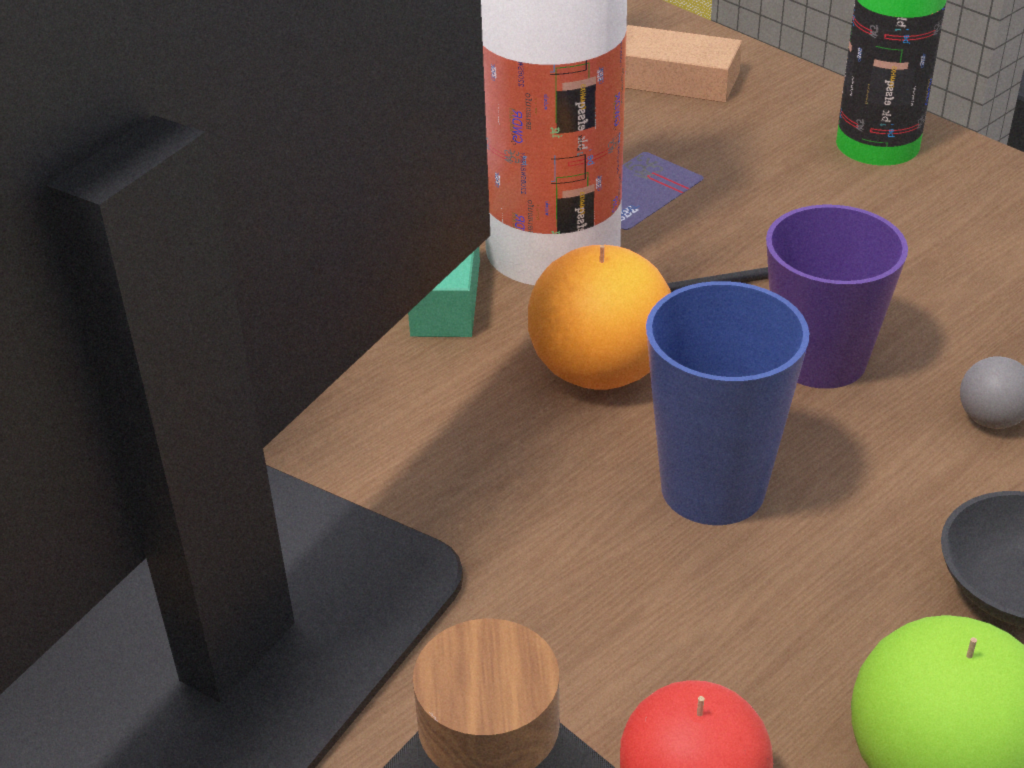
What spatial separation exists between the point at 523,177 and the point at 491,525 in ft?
0.75

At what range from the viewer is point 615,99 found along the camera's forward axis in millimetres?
863

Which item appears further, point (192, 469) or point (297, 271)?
point (297, 271)

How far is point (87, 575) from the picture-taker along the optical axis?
23.55 inches

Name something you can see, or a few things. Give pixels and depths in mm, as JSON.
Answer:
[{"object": "box", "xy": [681, 63], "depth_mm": 1089}, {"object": "cup", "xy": [721, 413], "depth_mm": 700}]

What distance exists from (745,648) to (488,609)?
126 millimetres

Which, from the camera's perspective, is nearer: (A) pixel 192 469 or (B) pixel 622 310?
(A) pixel 192 469

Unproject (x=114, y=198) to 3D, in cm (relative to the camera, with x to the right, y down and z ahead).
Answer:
(-13.6, -6.3, 50.1)

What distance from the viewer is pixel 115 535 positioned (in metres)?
0.61

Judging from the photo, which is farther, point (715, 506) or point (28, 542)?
point (715, 506)

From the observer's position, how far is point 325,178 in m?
0.65

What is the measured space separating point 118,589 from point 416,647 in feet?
0.50

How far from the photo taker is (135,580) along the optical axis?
2.391 feet

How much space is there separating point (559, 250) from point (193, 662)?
1.203 feet

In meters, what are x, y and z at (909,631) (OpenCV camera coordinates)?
(0.167, 0.104, 0.615)

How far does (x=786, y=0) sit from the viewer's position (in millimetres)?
2060

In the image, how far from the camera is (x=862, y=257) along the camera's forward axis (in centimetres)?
84.5

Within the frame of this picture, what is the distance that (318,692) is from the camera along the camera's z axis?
673 millimetres
